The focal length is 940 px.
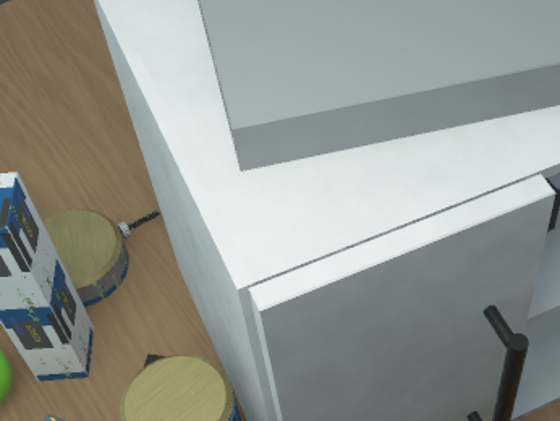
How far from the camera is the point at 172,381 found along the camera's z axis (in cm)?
62.8

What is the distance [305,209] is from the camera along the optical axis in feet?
1.503

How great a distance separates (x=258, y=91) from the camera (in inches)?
18.34

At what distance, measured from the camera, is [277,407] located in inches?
20.09

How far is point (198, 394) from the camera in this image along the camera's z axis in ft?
2.033

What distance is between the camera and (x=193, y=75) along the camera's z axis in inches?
20.60

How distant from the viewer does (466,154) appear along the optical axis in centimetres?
47.1
